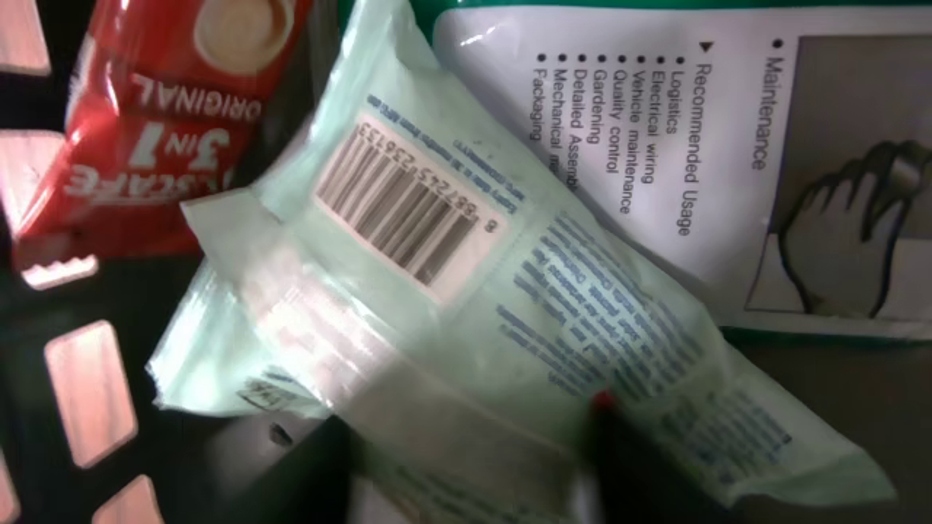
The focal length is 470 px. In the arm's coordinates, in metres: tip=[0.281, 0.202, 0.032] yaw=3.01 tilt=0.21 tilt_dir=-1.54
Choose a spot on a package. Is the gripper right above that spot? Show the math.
Package: pixel (182, 57)
Where the gripper would land: (465, 430)
Gap right in the picture ≈ -0.043 m
Gap up in the picture ≈ 0.068 m
Picture right, in the arm's axes = (cos(yaw), sin(yaw)) = (cos(3.01), sin(3.01)) = (-0.991, 0.131)
Picture up, in the arm's axes = (-sin(yaw), cos(yaw)) = (-0.131, -0.991)
Move = gap right × picture right + gap up × picture up = -0.043 × (-0.991, 0.131) + 0.068 × (-0.131, -0.991) = (0.034, -0.073) m
Goal = tip + move = (0.281, 0.202) + (0.034, -0.073) = (0.315, 0.129) m
Distance to move = √(0.034² + (-0.073)²) = 0.081 m
Lined up (within 0.02 m)? 0.081 ≥ 0.02, so no
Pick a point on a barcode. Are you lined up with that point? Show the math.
Barcode: pixel (402, 208)
Where the gripper would land: (465, 430)
Gap right in the picture ≈ -0.011 m
Gap up in the picture ≈ 0.045 m
Picture right, in the arm's axes = (cos(yaw), sin(yaw)) = (cos(3.01), sin(3.01)) = (-0.991, 0.131)
Picture up, in the arm's axes = (-sin(yaw), cos(yaw)) = (-0.131, -0.991)
Move = gap right × picture right + gap up × picture up = -0.011 × (-0.991, 0.131) + 0.045 × (-0.131, -0.991) = (0.005, -0.046) m
Goal = tip + move = (0.281, 0.202) + (0.005, -0.046) = (0.286, 0.156) m
Distance to move = √(0.005² + (-0.046)²) = 0.046 m
Lined up (within 0.02 m)? 0.046 ≥ 0.02, so no
